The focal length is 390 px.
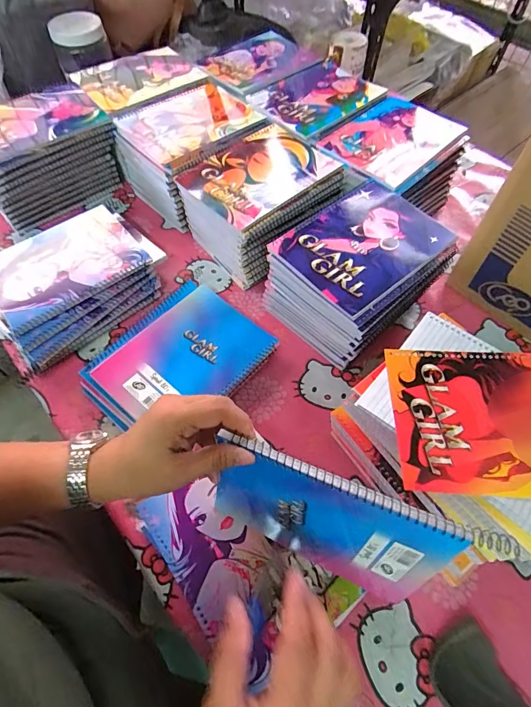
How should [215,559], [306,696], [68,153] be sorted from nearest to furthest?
[306,696], [215,559], [68,153]

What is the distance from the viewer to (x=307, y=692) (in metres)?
0.229

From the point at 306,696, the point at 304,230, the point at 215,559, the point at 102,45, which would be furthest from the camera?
the point at 102,45

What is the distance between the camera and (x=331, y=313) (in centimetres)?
46.3

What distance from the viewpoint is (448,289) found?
1.993 feet

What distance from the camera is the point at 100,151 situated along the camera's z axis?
25.20 inches

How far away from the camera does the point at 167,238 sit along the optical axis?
2.197ft

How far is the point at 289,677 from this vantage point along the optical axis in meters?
0.231

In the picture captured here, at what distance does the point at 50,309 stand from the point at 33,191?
247mm

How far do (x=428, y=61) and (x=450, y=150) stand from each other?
0.702 metres

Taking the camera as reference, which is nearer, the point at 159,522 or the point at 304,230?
the point at 159,522

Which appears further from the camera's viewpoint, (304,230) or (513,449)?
(304,230)

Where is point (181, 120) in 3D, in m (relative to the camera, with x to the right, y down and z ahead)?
(-0.132, -0.368, 0.620)

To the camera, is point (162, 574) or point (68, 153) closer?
point (162, 574)

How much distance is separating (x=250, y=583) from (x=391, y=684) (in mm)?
159

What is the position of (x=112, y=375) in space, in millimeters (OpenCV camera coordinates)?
(-194, 27, 496)

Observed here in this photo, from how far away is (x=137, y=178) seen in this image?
67.2 centimetres

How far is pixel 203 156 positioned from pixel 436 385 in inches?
17.99

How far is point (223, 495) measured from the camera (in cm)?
42.4

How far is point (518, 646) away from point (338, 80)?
83.5 centimetres

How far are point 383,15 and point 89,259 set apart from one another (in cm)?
81.8

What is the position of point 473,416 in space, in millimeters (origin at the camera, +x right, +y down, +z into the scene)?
(200, 61, 376)

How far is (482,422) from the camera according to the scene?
37.3 centimetres
